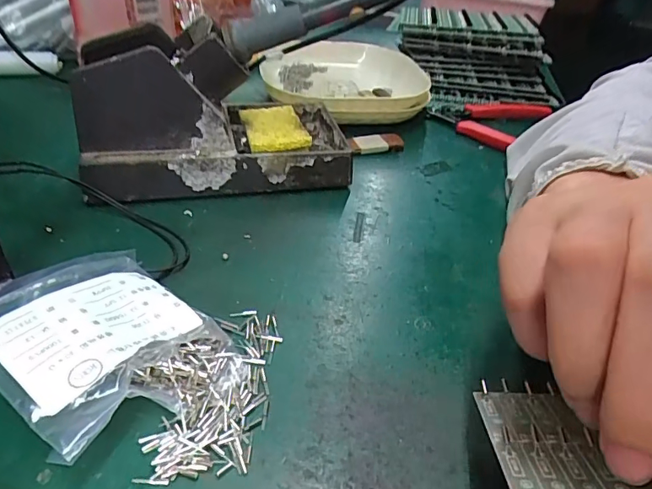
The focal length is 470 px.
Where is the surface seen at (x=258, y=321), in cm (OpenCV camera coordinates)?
(-3.1, 3.5, 21.6)

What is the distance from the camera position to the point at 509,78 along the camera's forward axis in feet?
1.510

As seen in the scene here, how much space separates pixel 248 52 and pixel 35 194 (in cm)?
14.9

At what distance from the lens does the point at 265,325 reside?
215mm

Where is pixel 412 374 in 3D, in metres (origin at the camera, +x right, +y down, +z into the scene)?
(0.037, 0.056, 0.203)

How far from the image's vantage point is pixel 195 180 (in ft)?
0.919

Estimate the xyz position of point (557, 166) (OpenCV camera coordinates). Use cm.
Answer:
(11.6, -3.9, 23.7)

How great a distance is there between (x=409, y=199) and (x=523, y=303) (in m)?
0.176

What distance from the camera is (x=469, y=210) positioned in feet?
1.010

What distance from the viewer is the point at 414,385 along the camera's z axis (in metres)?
0.198

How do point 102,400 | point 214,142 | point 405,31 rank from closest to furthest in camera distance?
point 102,400
point 214,142
point 405,31

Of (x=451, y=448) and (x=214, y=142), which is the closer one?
(x=451, y=448)

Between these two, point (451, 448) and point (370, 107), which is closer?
point (451, 448)

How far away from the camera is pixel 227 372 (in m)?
0.193

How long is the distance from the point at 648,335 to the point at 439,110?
343mm

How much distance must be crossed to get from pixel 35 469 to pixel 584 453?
175 mm

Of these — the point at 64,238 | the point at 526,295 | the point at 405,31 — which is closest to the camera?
the point at 526,295

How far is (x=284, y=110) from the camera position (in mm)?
324

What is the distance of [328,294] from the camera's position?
0.775 ft

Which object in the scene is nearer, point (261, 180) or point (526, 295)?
point (526, 295)

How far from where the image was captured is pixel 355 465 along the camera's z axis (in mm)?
170

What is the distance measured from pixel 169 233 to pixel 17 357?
0.109 metres

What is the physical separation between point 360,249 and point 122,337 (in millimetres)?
133
